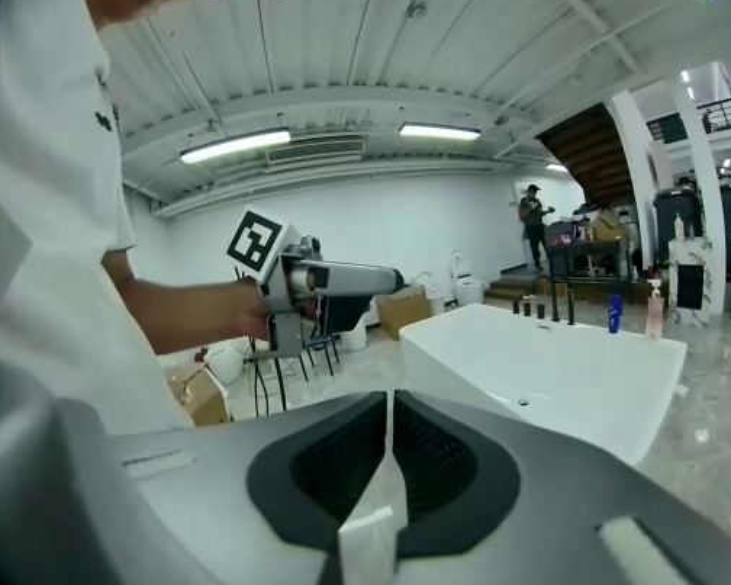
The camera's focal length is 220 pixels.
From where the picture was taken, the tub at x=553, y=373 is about 36.9 inches away.
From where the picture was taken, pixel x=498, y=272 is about 158.4 inches away.
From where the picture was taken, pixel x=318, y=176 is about 115.2 inches away.
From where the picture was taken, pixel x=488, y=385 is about 51.9 inches away.
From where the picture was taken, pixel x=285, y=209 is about 128.8 inches away.
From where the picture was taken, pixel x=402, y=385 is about 73.2 inches away.
